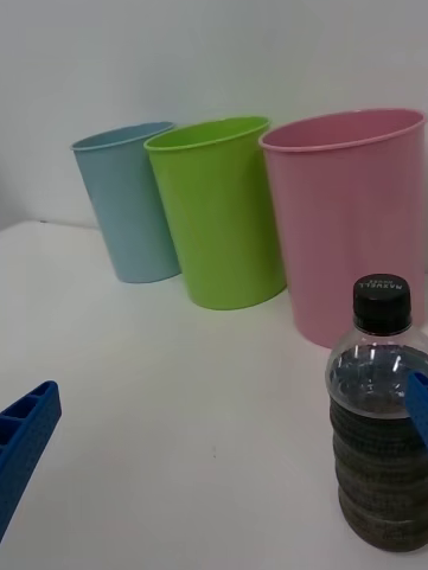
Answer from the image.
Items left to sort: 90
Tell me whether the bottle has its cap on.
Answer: Yes, the bottle has its cap on.
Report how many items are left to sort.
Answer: There are 90 items left to sort.
Which is closest to the camera between the bottle at pixel [385, 415] and pixel [115, 500]?
Answer: The bottle at pixel [385, 415], by the look of it.
What's the camera depth reading for pixel [383, 351]? Measure in millimetres.
Answer: It's 253mm away.
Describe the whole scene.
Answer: Three open bins in blue, green and pink stand in a row on a white surface against a pale wall. A clear bottle with a black cap and dark contents stands in front of them on the right. Blue gripper fingers show at the left and right edges.
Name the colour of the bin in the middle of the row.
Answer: Lime green.
